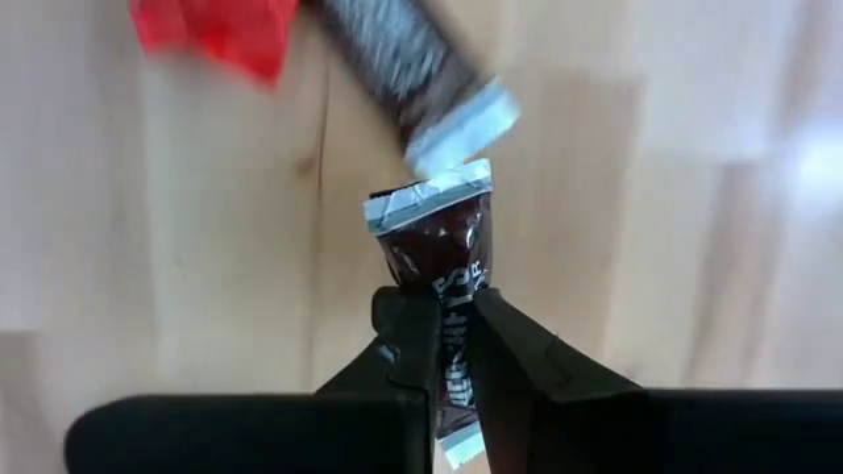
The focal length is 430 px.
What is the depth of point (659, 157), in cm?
12.6
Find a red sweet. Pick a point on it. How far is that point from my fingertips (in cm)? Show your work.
Where the fingertips would meet: pixel (460, 307), depth ≈ 10.9 cm
Red sweet: pixel (235, 30), depth ≈ 9.2 cm
Forward = object depth − fingertip depth = 9.2 − 10.9 = -1.7 cm
Right of the fingertips ≈ -5.0 cm
Down from the fingertips ≈ -6.2 cm
Total distance = √(forward² + right² + down²) = √((-1.7)² + (-5.0)² + (-6.2)²) = 8.1 cm
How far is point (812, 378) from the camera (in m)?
0.148
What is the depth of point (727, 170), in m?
0.129
